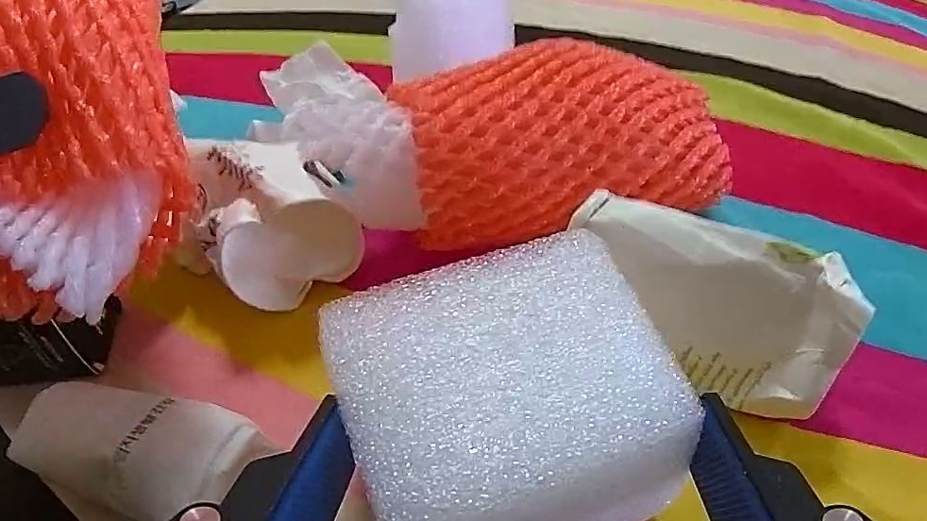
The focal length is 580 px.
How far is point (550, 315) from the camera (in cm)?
12.3
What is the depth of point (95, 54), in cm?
10.3
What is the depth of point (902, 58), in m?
0.356
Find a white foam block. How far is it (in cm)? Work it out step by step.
Location: (510, 384)
Edge pixels: (356, 463), (668, 350)
Span in the image = √((668 − 356)² + (463 − 350)²) = 332 px
Physical span ≈ 6.5 cm
Depth = focal length × physical span ÷ span in the image = 580 × 6.5 ÷ 332 = 11.4 cm
